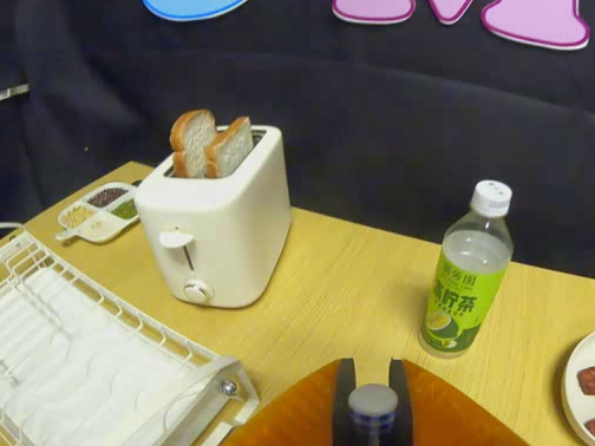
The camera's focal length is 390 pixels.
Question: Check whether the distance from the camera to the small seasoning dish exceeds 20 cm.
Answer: yep

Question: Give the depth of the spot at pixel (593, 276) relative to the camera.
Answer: 50.7 cm

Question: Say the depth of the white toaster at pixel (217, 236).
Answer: 35.6 cm

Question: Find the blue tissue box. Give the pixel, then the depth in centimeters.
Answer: no blue tissue box in view

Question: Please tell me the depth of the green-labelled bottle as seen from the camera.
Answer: 27.2 cm

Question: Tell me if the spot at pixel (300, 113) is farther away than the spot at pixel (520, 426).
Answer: yep

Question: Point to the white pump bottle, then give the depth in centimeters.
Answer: no white pump bottle visible

